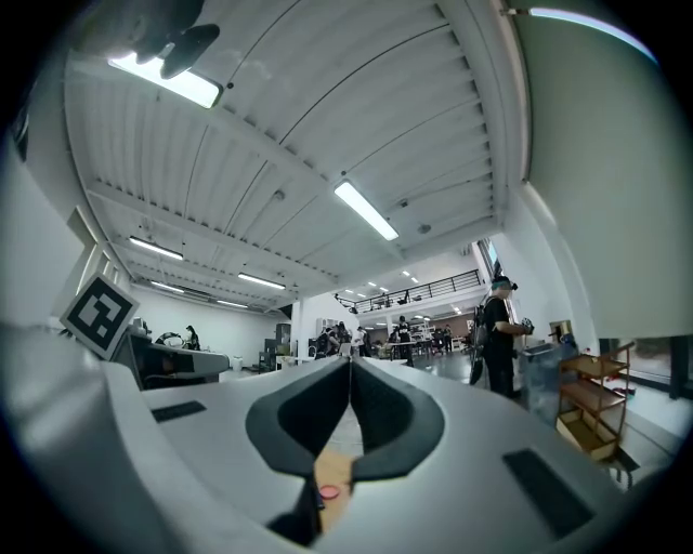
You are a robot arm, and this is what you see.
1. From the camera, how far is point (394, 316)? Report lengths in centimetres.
567.1 centimetres
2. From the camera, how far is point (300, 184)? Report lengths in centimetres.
169.9 centimetres
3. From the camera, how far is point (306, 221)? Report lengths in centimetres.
228.3 centimetres
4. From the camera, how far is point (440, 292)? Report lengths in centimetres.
501.6 centimetres
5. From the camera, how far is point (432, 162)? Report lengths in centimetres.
146.6 centimetres
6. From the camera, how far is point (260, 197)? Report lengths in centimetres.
178.3 centimetres
